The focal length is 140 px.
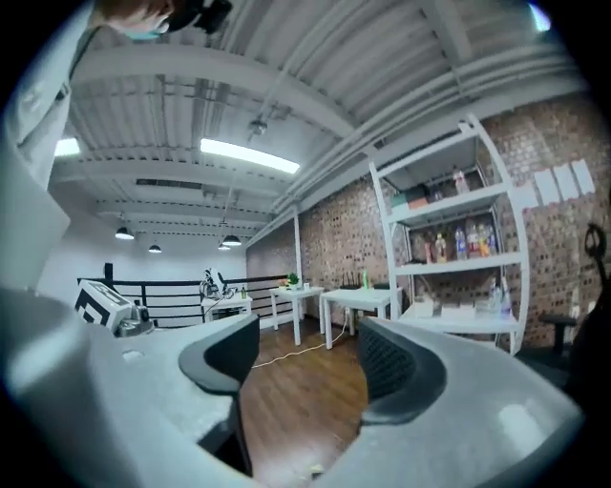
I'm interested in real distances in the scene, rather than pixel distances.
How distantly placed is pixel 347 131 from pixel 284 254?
296.2cm

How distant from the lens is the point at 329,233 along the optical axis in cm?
248.8

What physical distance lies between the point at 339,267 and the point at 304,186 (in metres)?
1.57

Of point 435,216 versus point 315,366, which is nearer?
point 435,216

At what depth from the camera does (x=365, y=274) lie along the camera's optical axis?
1722 mm

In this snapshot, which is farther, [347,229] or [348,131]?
[347,229]

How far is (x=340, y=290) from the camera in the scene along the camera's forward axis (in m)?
1.90

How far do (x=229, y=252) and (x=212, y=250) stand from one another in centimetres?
69.4

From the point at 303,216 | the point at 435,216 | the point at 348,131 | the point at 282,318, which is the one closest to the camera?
the point at 435,216

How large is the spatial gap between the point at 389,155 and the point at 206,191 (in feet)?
11.48

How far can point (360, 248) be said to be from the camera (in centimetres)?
199.3

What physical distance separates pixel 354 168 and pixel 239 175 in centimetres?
206.7

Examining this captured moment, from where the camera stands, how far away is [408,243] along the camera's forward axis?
1.40 metres

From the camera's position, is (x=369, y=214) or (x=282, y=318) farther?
(x=282, y=318)

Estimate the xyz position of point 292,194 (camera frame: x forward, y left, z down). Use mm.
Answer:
(2817, 280, -1000)

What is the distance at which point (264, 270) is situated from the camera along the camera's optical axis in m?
4.69

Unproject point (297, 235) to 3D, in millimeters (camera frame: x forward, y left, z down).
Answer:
(3095, 196, -178)

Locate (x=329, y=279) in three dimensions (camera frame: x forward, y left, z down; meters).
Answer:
(2.439, -0.407, 0.622)

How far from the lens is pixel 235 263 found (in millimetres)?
5552

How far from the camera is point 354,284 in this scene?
6.649 ft

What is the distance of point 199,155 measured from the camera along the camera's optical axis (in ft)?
5.93

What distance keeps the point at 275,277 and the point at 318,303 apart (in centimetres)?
97.8

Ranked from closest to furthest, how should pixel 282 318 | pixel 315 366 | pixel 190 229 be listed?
1. pixel 315 366
2. pixel 282 318
3. pixel 190 229
